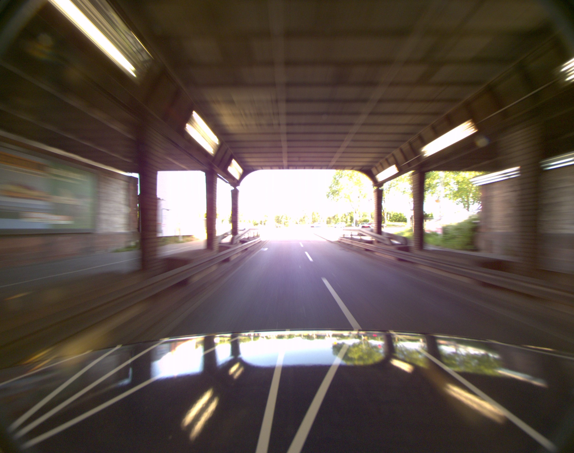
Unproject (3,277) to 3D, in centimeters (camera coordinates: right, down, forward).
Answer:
(-834, 143, 590)

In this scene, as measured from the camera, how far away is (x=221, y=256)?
7.12 meters

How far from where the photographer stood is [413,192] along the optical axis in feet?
24.4

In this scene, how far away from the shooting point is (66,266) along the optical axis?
7432mm

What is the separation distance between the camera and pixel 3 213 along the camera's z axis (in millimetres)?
6278

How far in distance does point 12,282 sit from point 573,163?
18.5 meters

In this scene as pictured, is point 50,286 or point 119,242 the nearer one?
point 50,286

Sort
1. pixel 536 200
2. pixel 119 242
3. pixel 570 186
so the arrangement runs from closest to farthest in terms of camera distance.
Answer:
pixel 536 200 → pixel 570 186 → pixel 119 242

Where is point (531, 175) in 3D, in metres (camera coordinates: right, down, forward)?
(4.64, -1.02, 3.85)

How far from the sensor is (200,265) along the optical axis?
5.52 metres

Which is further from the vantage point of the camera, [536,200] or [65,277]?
[65,277]

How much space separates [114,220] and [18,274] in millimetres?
4764

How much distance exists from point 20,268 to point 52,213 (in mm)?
2087

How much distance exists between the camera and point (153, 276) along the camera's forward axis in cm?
413

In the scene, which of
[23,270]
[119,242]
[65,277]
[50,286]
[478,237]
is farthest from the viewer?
[478,237]

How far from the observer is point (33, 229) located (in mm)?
7023

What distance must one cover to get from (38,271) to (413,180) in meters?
13.3

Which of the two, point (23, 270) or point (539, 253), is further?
point (23, 270)

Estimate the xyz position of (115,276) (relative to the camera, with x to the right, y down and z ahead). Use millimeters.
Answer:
(-5303, 1458, 6193)

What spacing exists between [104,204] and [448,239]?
21042 mm

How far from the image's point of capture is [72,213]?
8.27m

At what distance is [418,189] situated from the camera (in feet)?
23.9

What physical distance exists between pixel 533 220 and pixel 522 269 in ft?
3.18
